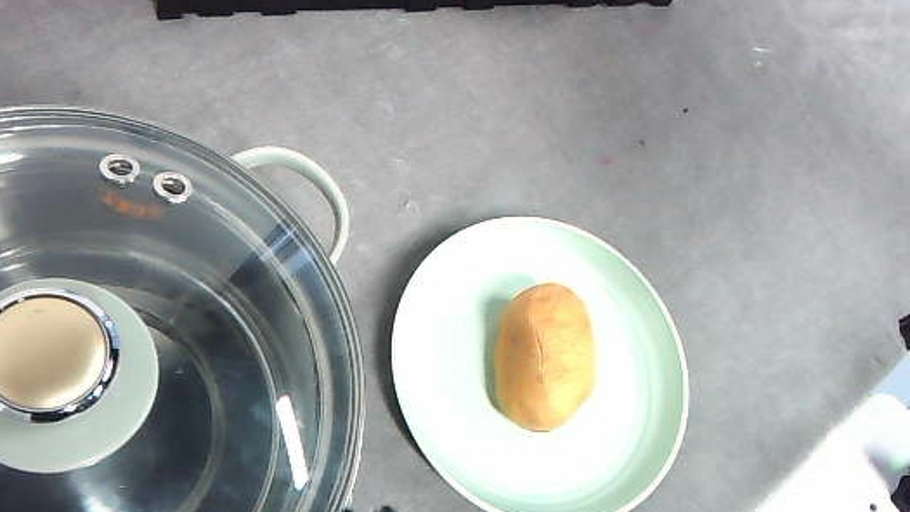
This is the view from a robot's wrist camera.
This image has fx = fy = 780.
the potato real width: 60 mm.
the potato span: 90 mm.
camera-to-potato distance: 472 mm.
